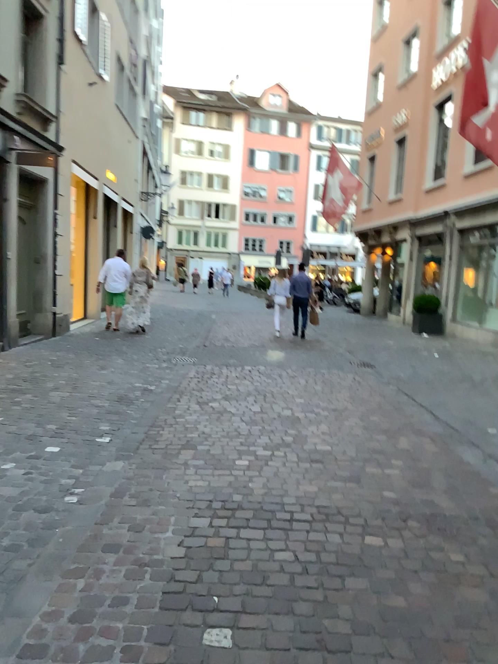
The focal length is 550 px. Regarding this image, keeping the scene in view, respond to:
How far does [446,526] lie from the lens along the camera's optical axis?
122 inches

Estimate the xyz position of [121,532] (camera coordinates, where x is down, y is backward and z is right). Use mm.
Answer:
(1073, -2846, -654)

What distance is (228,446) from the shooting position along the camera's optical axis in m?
4.34

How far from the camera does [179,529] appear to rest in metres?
2.88

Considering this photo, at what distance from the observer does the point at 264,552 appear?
267 centimetres

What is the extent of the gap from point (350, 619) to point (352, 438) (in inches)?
104

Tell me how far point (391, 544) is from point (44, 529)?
71.2 inches

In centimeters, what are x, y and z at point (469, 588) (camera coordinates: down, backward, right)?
(118, -246, 99)

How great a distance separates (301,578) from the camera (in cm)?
245

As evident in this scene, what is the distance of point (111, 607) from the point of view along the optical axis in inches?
86.3

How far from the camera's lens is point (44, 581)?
241cm

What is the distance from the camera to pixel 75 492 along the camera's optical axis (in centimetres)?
333

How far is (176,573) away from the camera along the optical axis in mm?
2453

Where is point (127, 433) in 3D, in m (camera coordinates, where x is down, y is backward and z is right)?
(0.90, -4.54, -1.00)

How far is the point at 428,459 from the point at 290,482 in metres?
1.32
